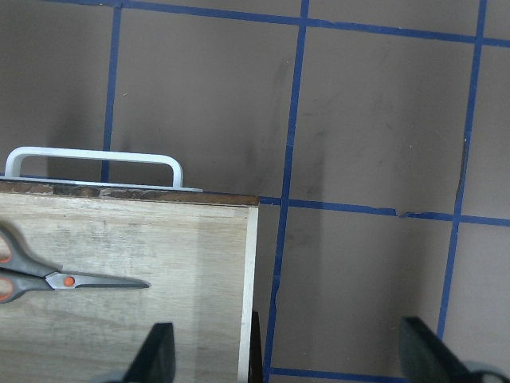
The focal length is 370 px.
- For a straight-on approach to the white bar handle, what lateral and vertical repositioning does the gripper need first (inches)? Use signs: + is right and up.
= [-9.4, +2.9]
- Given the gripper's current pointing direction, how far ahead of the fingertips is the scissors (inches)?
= 8.1
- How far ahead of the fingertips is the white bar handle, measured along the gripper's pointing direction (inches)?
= 7.6
